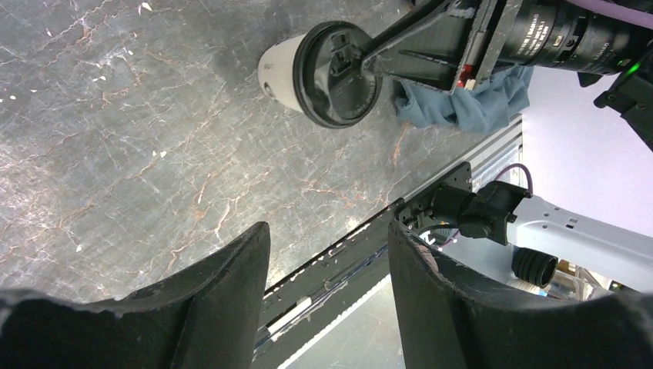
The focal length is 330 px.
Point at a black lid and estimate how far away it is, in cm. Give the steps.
Location: (336, 91)
Edge pixels: (322, 23), (348, 126)
Size in the image = √((348 − 322)² + (126 − 23)²) = 106 px
Actual size ≈ 8.5 cm
Depth = focal length × actual size ÷ size in the image = 330 × 8.5 ÷ 106 = 26.5 cm
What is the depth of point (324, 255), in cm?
47.2
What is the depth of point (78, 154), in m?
0.280
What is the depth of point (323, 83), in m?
0.265
